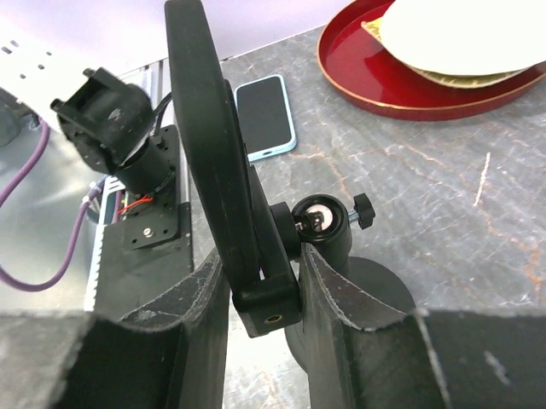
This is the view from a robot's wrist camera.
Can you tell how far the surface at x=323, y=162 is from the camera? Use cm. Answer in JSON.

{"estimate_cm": 39}

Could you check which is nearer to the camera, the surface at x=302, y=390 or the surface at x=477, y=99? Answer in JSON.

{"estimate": "surface at x=302, y=390"}

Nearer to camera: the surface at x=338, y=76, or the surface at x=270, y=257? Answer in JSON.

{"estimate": "surface at x=270, y=257"}

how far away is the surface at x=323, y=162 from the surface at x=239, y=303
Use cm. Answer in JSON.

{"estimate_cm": 30}

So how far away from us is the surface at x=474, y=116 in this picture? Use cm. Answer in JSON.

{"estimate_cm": 37}

